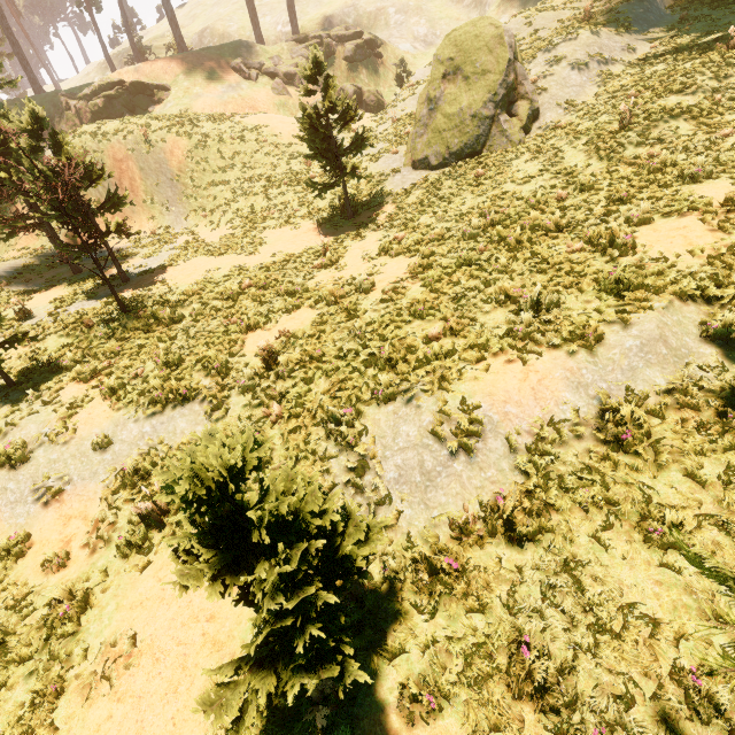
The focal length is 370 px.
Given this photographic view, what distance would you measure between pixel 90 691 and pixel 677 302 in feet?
33.9

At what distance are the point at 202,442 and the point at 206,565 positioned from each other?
912 millimetres

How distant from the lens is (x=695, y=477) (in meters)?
4.52

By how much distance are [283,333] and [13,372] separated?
318 inches

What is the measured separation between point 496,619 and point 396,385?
3.76 metres

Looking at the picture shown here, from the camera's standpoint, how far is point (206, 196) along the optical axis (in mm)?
22594

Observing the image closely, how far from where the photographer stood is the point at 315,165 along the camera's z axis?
22.5 m

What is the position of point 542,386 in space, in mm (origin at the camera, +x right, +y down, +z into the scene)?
(2776, 300, 5824)

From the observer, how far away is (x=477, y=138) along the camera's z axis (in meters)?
15.1

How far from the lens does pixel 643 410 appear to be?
5273mm

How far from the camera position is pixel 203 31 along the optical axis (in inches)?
1908

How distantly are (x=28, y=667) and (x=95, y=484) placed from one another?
3.25 meters

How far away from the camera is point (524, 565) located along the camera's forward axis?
4.49m

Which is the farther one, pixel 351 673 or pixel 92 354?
pixel 92 354

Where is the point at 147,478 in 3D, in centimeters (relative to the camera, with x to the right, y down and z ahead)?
(-462, 233, 772)

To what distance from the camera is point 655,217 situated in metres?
8.20

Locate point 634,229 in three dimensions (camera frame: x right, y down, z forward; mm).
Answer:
(5781, -2996, 7957)

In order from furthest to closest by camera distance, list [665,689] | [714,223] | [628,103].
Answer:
[628,103] > [714,223] > [665,689]

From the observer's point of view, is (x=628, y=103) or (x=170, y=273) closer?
(x=628, y=103)

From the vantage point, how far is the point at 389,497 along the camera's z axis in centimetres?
569

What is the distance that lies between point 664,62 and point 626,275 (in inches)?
588

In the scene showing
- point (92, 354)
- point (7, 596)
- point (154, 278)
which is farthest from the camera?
point (154, 278)

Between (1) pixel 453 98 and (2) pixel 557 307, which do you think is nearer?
(2) pixel 557 307
